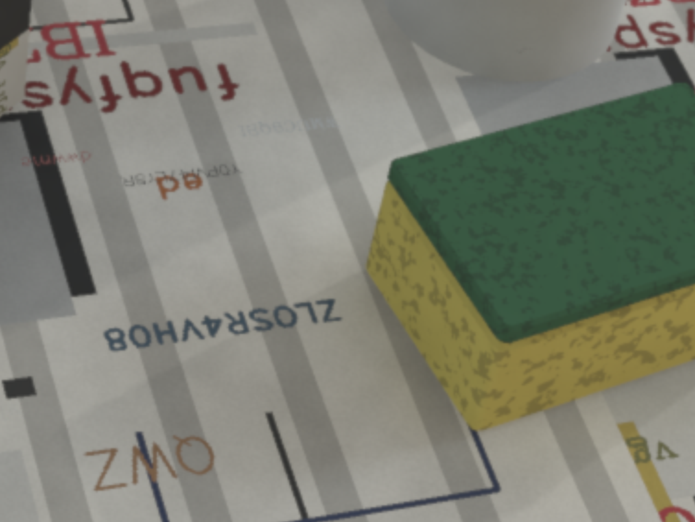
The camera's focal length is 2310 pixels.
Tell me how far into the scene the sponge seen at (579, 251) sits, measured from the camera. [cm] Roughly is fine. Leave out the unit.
53
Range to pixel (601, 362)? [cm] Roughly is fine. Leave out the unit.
54
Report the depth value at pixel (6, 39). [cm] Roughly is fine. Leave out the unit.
56
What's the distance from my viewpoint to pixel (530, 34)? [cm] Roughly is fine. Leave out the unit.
61
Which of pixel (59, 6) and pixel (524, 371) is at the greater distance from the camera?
pixel (59, 6)
